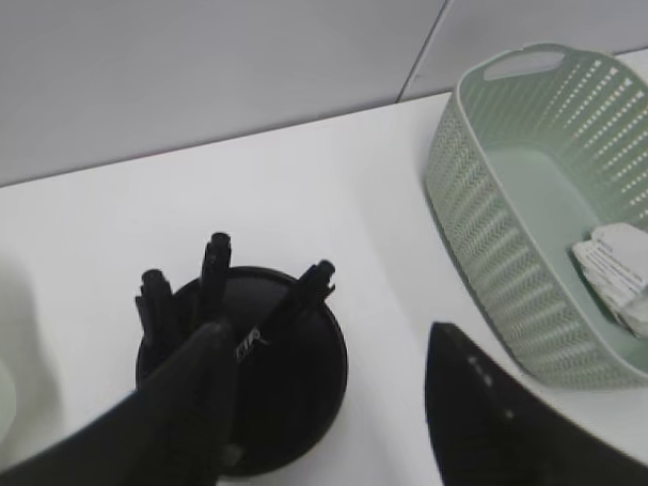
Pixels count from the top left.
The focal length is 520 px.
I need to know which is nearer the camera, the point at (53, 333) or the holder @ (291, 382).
The holder @ (291, 382)

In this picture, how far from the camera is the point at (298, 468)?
~28.9 centimetres

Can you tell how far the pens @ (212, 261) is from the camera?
~20.8 centimetres

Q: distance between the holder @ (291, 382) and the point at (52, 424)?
~13.5 centimetres

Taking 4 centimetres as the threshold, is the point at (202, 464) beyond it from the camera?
Yes

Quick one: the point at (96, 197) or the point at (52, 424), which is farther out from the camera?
The point at (96, 197)

